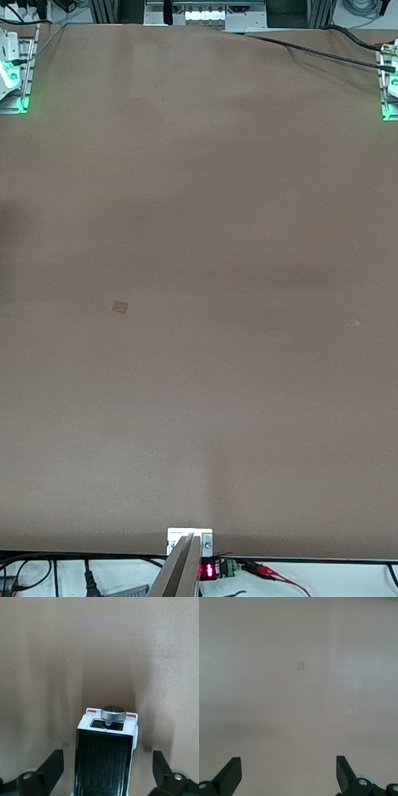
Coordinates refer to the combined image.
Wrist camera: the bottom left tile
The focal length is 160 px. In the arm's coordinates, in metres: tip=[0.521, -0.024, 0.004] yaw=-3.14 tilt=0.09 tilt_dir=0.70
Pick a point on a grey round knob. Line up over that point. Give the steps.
Grey round knob: at (113, 713)
Spot straight below the gripper: (109, 755)
Gap right in the image ≈ 0.007 m
Gap up in the image ≈ 0.052 m
Image right, in the arm's axes = (cos(yaw), sin(yaw)) = (cos(-3.14), sin(-3.14)) = (-1.000, -0.002)
Image up, in the arm's axes = (-sin(yaw), cos(yaw)) = (0.002, -1.000)
Move = gap right × image right + gap up × image up = 0.007 × (-1.000, -0.002) + 0.052 × (0.002, -1.000) = (-0.007, -0.052) m
Target = tip + move = (0.521, -0.024) + (-0.007, -0.052) = (0.514, -0.076) m
Length of the move = √((-0.007)² + (-0.052)²) = 0.052 m
Lined up before moving (within 0.02 m)? 0.052 ≥ 0.02, so no
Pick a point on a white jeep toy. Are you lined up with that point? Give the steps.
White jeep toy: at (105, 753)
Spot straight below the gripper: (109, 755)
Gap right in the image ≈ 0.002 m
Gap up in the image ≈ 0.025 m
Image right, in the arm's axes = (cos(yaw), sin(yaw)) = (cos(-3.14), sin(-3.14)) = (-1.000, -0.002)
Image up, in the arm's axes = (-sin(yaw), cos(yaw)) = (0.002, -1.000)
Move = gap right × image right + gap up × image up = 0.002 × (-1.000, -0.002) + 0.025 × (0.002, -1.000) = (-0.002, -0.025) m
Target = tip + move = (0.521, -0.024) + (-0.002, -0.025) = (0.519, -0.049) m
Length of the move = √((-0.002)² + (-0.025)²) = 0.025 m
Lined up (within 0.02 m)? 0.025 ≥ 0.02, so no
